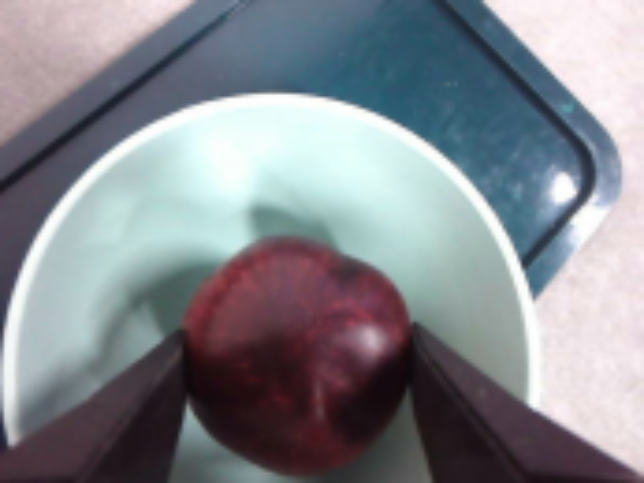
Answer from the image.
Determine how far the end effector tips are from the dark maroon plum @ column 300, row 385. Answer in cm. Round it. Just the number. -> 2
